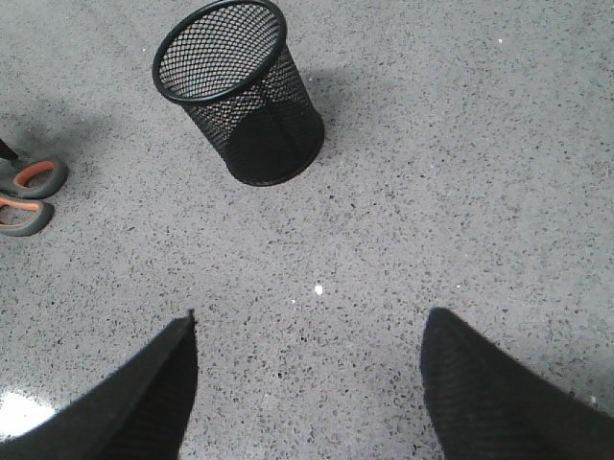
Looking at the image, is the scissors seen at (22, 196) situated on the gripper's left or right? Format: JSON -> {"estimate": "left"}
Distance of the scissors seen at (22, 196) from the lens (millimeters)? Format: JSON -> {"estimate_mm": 419}
